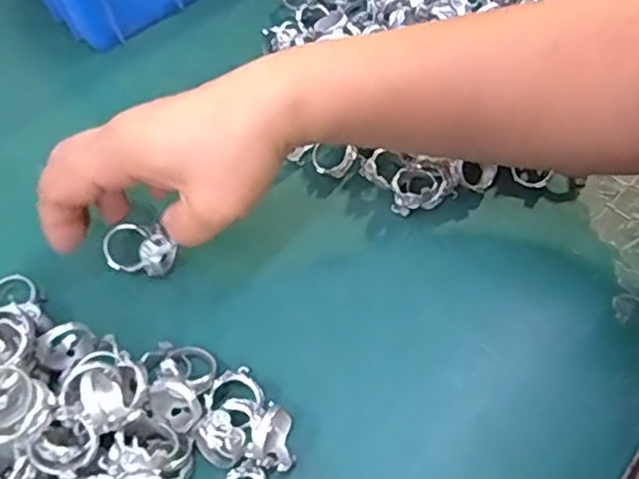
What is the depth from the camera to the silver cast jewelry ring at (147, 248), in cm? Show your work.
Edges: (102, 250), (178, 250)
Actual size across the line of sight ≈ 3.9 cm
Size in pixels = 178 - 102 = 76 px
Focal length ≈ 640 px
Depth = focal length × actual size / size in pixels = 640 × 3.9 / 76 = 32.8 cm
